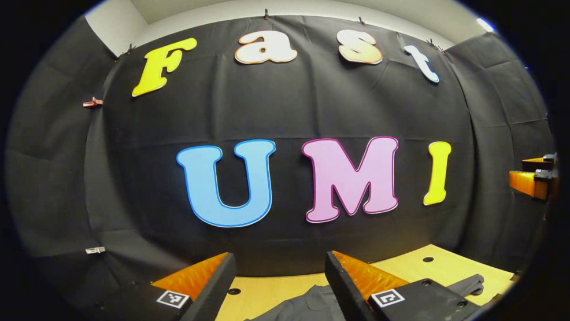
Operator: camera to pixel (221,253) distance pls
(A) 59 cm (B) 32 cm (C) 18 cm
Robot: (A) 59 cm
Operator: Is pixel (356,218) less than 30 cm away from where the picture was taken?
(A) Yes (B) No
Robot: (B) No
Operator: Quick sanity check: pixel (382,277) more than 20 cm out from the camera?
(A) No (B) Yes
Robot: (A) No
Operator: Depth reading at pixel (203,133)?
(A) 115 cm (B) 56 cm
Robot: (B) 56 cm
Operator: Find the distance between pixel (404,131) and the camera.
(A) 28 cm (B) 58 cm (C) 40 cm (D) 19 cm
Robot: (B) 58 cm
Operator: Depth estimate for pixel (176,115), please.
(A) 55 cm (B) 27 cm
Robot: (A) 55 cm
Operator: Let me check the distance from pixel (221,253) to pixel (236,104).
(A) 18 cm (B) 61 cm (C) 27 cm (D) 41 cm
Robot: (B) 61 cm
